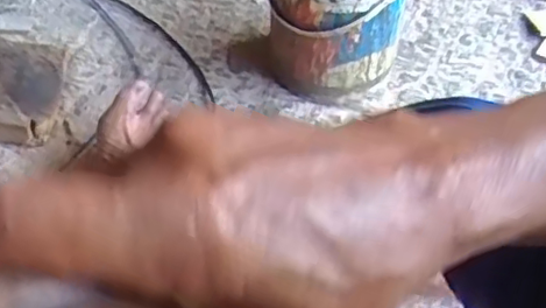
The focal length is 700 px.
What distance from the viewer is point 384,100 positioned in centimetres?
98.0

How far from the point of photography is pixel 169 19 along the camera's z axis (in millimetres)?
1073

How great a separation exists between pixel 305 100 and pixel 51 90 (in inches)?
13.82

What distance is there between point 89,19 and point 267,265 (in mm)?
959

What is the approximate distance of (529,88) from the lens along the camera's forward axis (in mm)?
1007

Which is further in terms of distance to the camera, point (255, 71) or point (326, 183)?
point (255, 71)

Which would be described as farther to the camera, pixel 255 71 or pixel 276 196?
pixel 255 71

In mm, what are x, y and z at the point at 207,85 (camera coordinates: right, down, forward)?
(-93, -96, 985)

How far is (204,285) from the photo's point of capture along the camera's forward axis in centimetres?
17.1

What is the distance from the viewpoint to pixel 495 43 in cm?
106.3

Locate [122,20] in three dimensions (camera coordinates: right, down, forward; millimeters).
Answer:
(-228, -202, 1056)

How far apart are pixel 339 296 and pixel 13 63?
0.886m

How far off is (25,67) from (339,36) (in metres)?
0.440

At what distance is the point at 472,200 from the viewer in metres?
0.214

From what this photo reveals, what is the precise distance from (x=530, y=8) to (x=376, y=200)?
1006 millimetres

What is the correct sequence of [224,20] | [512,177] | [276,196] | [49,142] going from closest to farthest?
[276,196] < [512,177] < [49,142] < [224,20]

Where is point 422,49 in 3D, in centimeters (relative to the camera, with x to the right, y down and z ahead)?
(21.9, -15.3, 104.8)

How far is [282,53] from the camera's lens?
0.961 m

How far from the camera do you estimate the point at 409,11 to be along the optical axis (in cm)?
110.6

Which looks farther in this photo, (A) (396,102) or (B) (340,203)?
(A) (396,102)

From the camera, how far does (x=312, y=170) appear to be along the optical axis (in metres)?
0.193

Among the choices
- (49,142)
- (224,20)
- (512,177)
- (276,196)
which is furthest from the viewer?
(224,20)

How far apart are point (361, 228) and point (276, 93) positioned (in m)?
0.797
